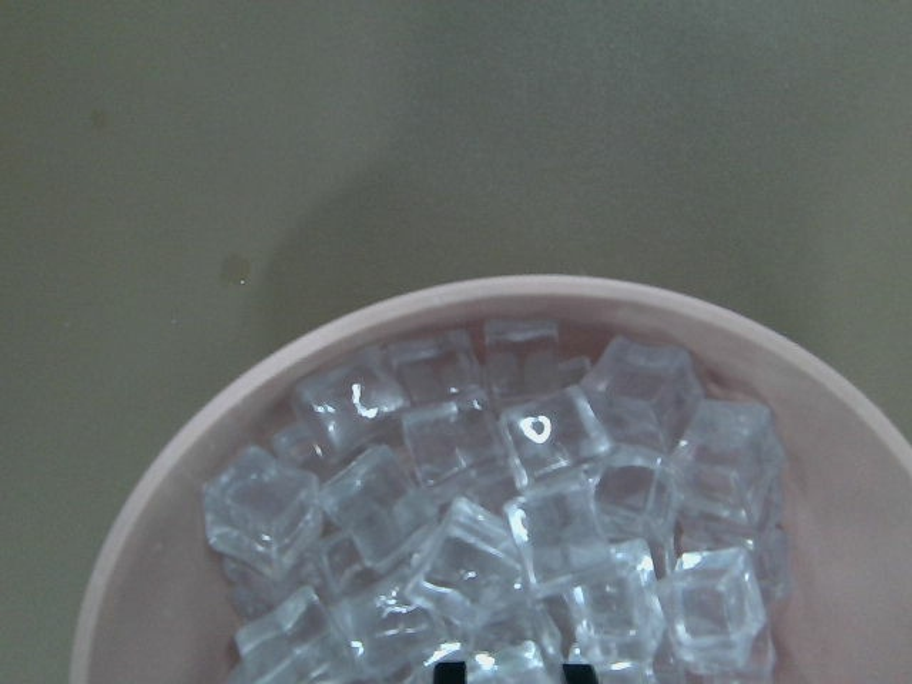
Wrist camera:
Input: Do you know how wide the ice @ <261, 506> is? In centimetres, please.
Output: about 3.1 centimeters
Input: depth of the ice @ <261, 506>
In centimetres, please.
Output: about 16.7 centimeters
